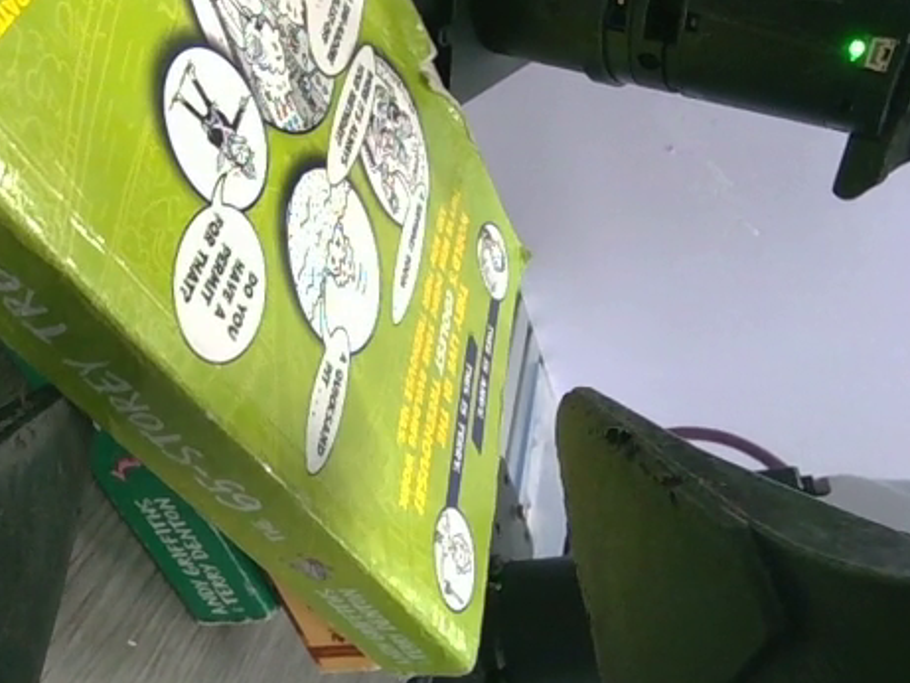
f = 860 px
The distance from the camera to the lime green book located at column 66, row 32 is 11.1 cm.
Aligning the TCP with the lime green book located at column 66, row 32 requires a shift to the left.
